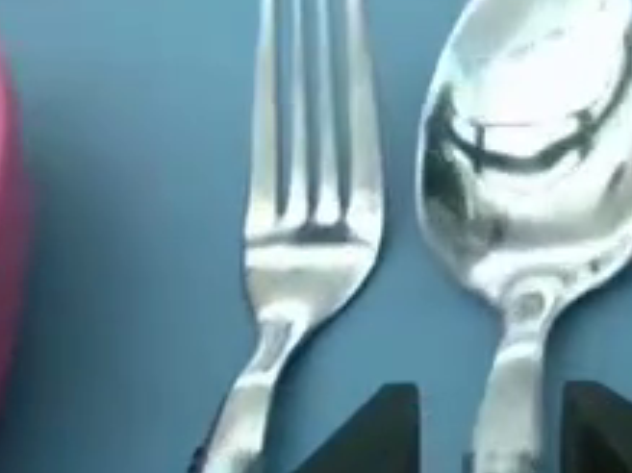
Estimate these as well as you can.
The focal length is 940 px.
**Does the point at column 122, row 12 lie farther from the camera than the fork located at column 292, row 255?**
Yes.

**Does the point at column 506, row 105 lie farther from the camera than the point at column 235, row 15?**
No.

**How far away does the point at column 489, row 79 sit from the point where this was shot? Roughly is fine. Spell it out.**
Six inches.

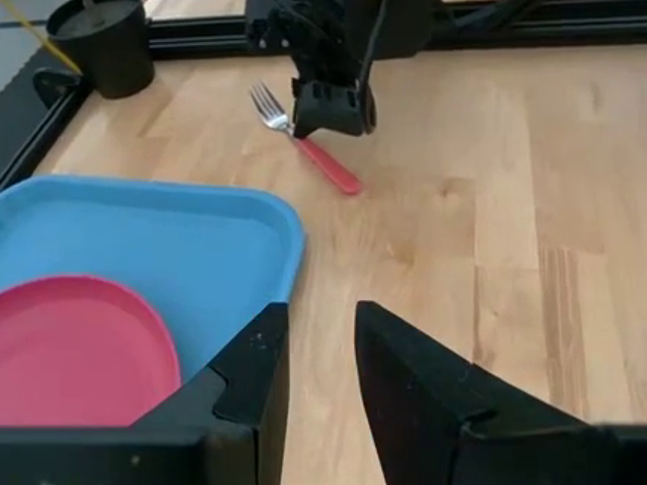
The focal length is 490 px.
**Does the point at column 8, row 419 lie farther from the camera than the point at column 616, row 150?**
No.

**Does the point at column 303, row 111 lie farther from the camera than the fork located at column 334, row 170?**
No.

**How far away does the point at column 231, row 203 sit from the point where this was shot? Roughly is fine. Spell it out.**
Eighteen inches.

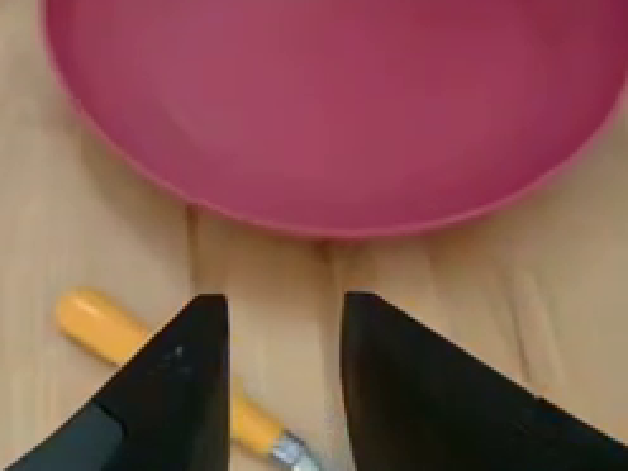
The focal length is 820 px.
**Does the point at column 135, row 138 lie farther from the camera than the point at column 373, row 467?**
Yes.

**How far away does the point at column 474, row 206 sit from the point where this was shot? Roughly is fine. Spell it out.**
Twelve inches.

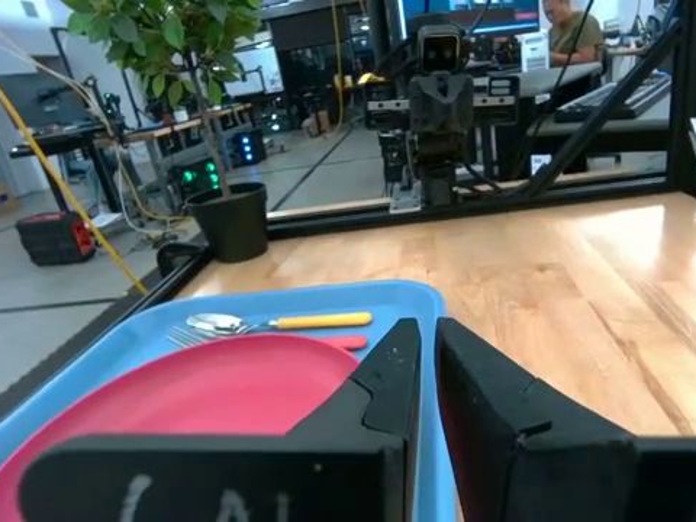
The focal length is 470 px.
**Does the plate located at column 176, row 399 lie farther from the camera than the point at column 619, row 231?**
No.

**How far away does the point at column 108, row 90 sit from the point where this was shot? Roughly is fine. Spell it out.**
One hundred ninety inches.

